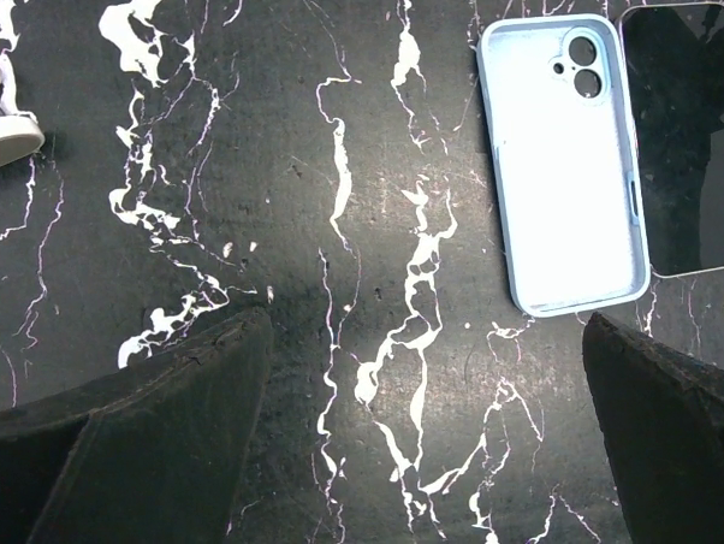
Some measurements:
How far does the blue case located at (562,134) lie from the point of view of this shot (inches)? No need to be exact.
approximately 11 in

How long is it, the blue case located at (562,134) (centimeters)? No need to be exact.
approximately 15 cm

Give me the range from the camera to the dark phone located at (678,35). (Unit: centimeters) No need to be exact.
approximately 29 cm

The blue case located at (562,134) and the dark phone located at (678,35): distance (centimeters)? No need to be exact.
approximately 9 cm

